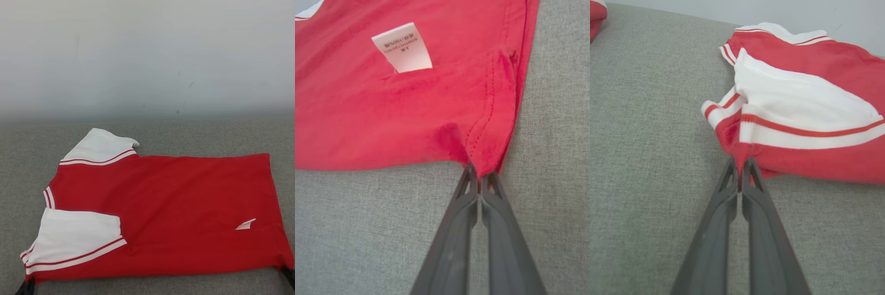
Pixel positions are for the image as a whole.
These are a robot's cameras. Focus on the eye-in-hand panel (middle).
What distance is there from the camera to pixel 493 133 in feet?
0.350

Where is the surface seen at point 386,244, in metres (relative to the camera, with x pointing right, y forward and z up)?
(-0.031, 0.124, -0.056)

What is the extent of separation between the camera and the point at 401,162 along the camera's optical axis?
0.450 feet

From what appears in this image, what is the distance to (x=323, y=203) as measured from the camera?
6.42 inches

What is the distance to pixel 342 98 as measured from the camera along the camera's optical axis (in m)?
0.178

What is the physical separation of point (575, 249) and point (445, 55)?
14.4cm

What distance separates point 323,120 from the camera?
0.183m

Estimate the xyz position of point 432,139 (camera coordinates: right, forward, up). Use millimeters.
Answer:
(-5, 125, 5)

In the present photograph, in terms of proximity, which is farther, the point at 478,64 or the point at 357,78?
the point at 357,78

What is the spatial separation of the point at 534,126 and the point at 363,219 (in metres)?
0.119

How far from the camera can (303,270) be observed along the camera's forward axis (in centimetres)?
15.5

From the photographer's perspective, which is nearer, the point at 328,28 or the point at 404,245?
the point at 404,245

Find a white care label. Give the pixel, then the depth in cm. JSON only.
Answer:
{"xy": [403, 47], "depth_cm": 13.5}

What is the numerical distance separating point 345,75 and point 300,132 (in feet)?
0.197

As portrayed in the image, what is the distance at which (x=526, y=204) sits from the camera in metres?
0.094

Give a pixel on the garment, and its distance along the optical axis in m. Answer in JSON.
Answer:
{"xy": [368, 111], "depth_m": 0.163}

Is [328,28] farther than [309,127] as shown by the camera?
Yes

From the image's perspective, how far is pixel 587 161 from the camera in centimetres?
8.6

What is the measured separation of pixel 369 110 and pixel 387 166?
1.89 inches
